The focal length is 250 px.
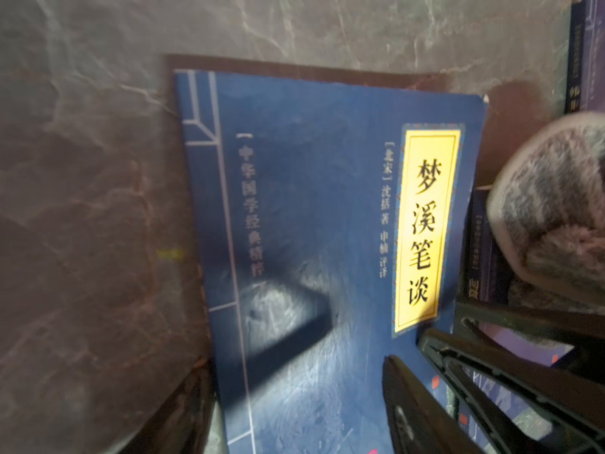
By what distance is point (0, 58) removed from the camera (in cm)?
6.1

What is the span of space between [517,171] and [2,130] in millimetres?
210

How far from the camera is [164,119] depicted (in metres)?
0.079

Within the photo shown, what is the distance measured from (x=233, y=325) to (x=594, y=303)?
0.644 feet

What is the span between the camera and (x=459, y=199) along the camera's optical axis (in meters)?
0.133

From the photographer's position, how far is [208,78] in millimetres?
75

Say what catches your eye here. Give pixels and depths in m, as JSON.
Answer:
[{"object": "cloth", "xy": [575, 204], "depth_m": 0.147}]

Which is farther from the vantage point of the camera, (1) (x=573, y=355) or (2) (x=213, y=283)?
(1) (x=573, y=355)

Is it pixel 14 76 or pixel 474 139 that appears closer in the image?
pixel 14 76

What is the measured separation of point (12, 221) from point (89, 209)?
0.055ft

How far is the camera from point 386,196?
0.112 meters

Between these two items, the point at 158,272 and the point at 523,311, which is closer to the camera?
the point at 158,272

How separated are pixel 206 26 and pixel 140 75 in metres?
0.026

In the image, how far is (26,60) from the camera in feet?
0.209

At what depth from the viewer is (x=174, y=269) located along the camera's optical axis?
87 mm

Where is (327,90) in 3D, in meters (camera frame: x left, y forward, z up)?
(-0.009, 0.091, 0.045)

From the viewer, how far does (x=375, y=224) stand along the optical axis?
0.371ft

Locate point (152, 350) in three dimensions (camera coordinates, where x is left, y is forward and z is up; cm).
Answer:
(5.2, 8.7, -4.0)
